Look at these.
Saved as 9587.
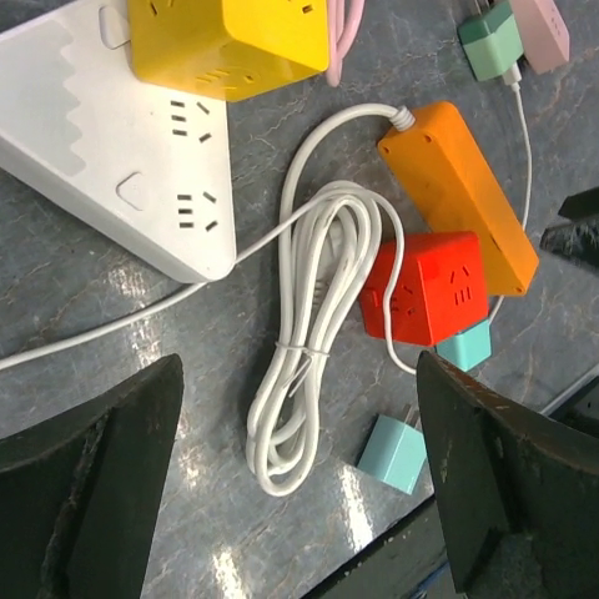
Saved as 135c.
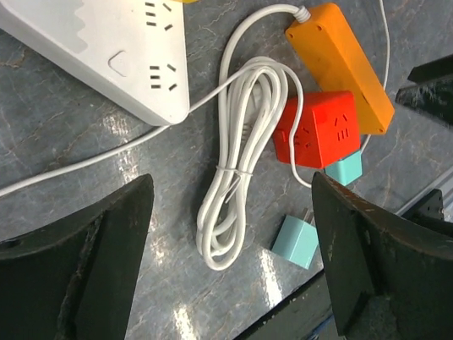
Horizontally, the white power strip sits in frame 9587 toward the left.
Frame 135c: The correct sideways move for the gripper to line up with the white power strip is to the left.
